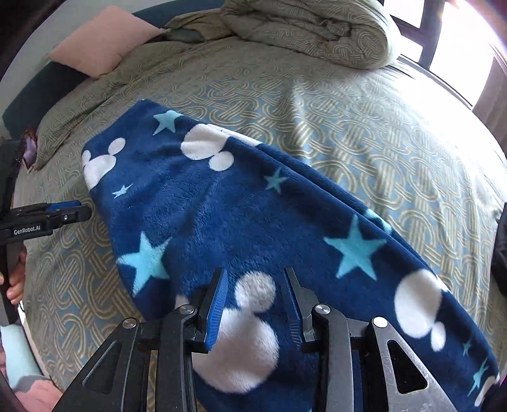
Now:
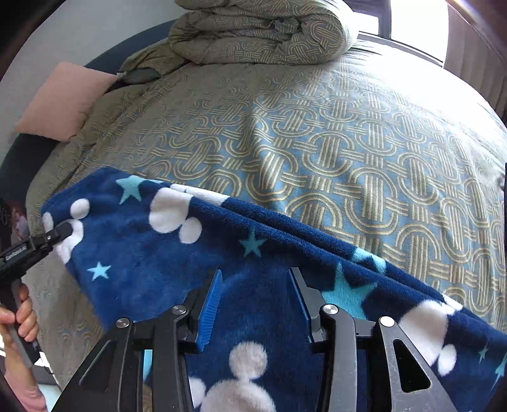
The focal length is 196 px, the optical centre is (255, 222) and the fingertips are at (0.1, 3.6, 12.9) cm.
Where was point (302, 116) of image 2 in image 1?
[334, 103]
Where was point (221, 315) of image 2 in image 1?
[233, 241]
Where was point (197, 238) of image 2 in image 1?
[227, 168]
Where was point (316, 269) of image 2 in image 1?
[332, 217]
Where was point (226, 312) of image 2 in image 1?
[239, 238]
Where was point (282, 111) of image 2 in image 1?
[317, 95]
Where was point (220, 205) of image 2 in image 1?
[254, 146]
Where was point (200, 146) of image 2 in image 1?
[238, 103]
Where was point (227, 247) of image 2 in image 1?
[251, 180]
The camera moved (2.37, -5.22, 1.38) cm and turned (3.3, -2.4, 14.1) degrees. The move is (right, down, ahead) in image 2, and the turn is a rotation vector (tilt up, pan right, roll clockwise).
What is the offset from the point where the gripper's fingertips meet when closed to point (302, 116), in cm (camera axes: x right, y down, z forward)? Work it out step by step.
Same point in image 1: (334, 103)
Lens distortion: too large to triangulate
Depth: about 26.1 cm
Right of the camera: about 7.1 cm
Down from the camera: about -16.2 cm
Offset = (right, down, depth) - fingertips = (7.1, -16.2, 26.1) - (0.1, 3.6, 12.9) = (7.0, -19.8, 13.2) cm
Would the fingertips close on that exact spot? no
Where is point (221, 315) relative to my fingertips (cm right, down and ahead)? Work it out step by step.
Same point in image 1: (233, 241)
Lens distortion: too large to triangulate
Depth: about 14.1 cm
Right of the camera: about -2.7 cm
Down from the camera: about 7.4 cm
Offset = (right, down, depth) - fingertips = (-2.7, 7.4, 14.1) - (0.1, 3.6, 12.9) = (-2.8, 3.8, 1.2) cm
Would the fingertips close on that exact spot? no
